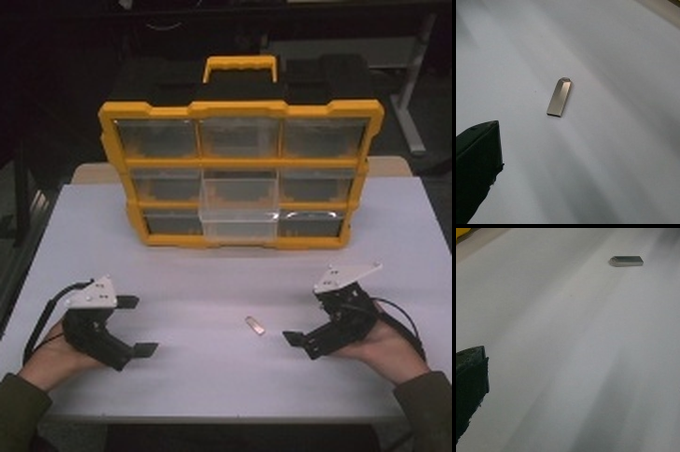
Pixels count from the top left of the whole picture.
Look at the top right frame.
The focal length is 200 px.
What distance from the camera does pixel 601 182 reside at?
0.139 m

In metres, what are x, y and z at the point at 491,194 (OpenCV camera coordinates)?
(-0.054, 0.059, 0.147)

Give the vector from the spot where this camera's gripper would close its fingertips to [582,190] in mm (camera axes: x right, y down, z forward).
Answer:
(-5, 48, 27)

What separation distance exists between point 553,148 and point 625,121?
0.060 m

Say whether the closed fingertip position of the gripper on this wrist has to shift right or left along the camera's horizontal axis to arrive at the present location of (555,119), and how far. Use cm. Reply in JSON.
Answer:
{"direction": "left", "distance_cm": 2.5}

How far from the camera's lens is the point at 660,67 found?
0.181 m

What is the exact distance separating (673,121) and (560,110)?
9.1 centimetres

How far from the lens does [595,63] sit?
0.194 m

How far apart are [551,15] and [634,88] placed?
13.9 cm

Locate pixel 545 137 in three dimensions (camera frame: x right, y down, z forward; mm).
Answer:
(-18, 20, 163)

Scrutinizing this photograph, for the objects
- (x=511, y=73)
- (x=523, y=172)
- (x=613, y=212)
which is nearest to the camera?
(x=613, y=212)

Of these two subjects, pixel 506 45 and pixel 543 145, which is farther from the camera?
pixel 506 45

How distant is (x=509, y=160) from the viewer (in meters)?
0.158

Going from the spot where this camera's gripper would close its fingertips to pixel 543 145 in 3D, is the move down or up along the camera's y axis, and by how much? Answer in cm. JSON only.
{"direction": "down", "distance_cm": 1.9}

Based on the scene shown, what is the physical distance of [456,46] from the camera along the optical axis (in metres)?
0.236

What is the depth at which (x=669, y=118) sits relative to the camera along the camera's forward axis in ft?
0.511

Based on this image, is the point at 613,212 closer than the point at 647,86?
Yes

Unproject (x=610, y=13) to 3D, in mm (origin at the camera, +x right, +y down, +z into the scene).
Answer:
(49, -112, 228)

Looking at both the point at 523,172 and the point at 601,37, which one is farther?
the point at 601,37

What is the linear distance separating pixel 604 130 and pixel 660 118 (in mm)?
44

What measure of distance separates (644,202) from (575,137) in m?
0.066

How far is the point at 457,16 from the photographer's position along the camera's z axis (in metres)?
0.266

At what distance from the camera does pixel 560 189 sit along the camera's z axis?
0.141 meters

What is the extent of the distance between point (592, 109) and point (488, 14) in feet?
0.635

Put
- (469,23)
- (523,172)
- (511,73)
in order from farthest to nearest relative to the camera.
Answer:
(469,23) → (511,73) → (523,172)

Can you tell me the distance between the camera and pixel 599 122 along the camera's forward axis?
0.532 ft

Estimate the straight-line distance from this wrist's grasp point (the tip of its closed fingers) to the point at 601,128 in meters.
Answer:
0.050
